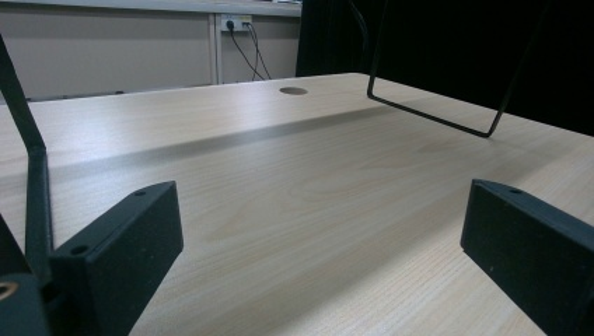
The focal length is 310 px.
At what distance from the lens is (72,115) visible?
0.380 meters

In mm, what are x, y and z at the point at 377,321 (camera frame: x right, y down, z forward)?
(41, 79, 156)

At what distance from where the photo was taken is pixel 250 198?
24.9 centimetres

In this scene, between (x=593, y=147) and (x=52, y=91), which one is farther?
(x=52, y=91)

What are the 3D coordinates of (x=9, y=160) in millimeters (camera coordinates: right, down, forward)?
(-260, -7, 273)

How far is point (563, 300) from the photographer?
6.6 cm

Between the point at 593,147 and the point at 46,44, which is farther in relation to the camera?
the point at 46,44

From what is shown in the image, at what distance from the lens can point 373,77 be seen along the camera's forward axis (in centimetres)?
56.5

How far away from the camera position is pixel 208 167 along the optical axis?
0.289 metres

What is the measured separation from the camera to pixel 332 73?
1.560m

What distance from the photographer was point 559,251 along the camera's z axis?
6.6 centimetres

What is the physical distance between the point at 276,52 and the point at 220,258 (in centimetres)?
172.8

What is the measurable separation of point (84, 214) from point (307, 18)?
1631 millimetres

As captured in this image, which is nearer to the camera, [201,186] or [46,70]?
[201,186]

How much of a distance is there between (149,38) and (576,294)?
161.3cm

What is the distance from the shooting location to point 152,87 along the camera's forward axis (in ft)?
4.780

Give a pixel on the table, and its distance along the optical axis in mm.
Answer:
(315, 195), 259 mm

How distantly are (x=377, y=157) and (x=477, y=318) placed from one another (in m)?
0.200
